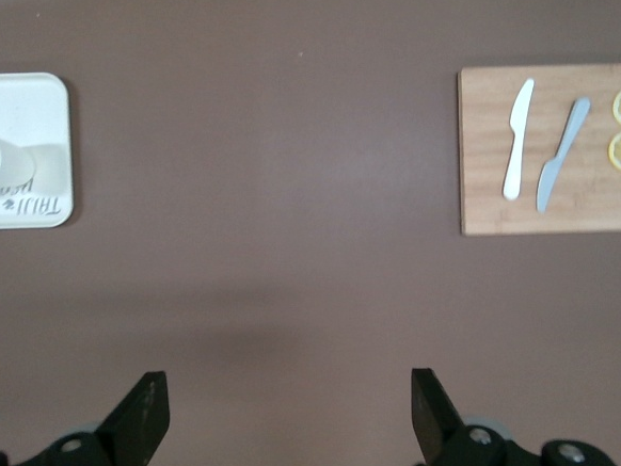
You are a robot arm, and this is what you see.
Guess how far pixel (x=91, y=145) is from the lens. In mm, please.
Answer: 603 mm
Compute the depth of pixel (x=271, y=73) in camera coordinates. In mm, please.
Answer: 596 mm
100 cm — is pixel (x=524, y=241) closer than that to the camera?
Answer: Yep
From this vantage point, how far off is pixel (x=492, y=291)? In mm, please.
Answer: 604 mm
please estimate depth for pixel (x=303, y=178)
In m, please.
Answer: 0.602 m
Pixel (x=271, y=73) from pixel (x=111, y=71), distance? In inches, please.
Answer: 9.2 in
